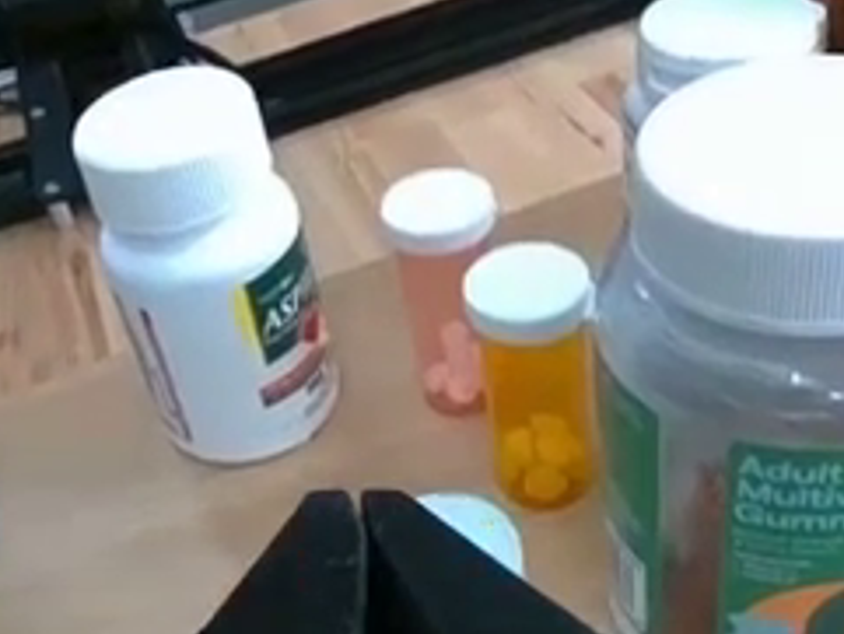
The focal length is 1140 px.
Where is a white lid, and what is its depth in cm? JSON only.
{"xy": [821, 159], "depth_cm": 15.9}
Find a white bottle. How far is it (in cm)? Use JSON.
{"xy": [215, 285], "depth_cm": 26.1}
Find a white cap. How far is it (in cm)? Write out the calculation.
Pixel: (166, 141)
Endpoints: (86, 178), (259, 121)
Apparent size = sqrt((259 - 86)^2 + (178 - 121)^2) = 182 px
Actual size ≈ 4.1 cm
Distance = focal length * actual size / apparent size = 1140 * 4.1 / 182 = 25.7 cm
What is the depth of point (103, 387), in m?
0.338
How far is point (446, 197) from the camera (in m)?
0.267
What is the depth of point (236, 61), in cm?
80.2
